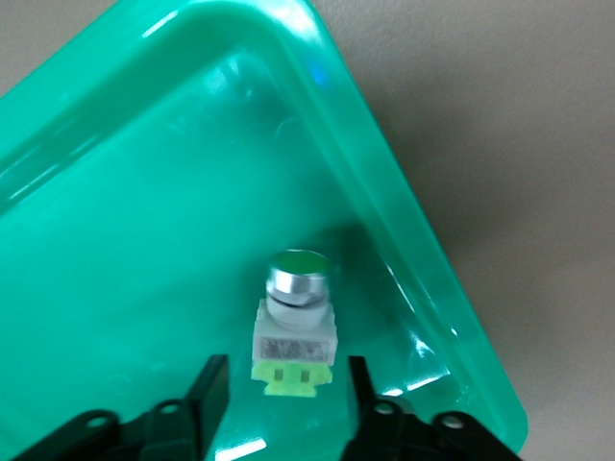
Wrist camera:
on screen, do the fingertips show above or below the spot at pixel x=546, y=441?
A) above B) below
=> A)
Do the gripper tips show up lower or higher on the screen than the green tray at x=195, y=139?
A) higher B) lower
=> B)
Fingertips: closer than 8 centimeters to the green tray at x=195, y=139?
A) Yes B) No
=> B)
